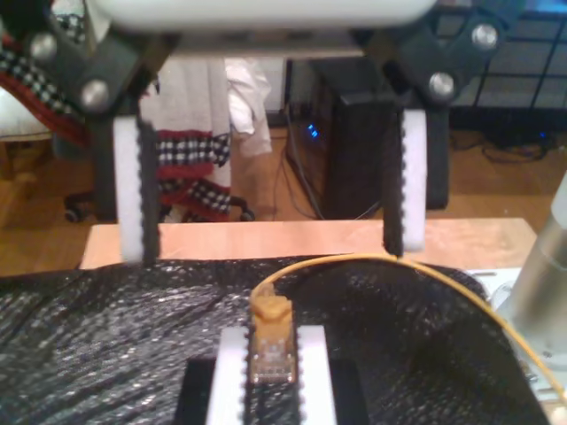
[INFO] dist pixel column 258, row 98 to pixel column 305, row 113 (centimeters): 65
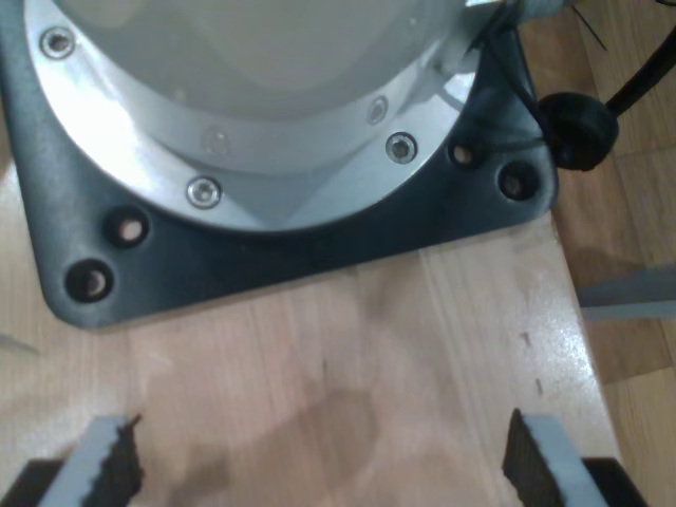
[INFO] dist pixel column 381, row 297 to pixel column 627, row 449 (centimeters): 94
